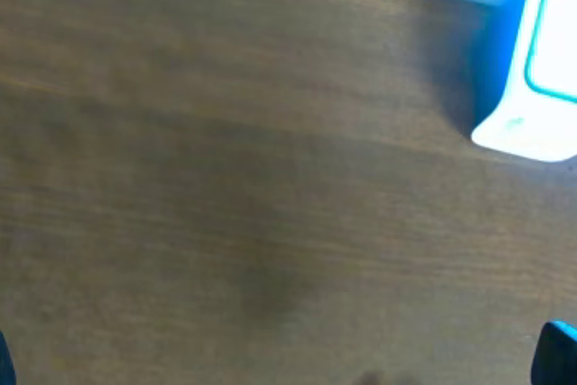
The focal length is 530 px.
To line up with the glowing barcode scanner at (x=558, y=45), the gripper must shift right.
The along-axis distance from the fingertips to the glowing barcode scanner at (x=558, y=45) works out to 314 mm.
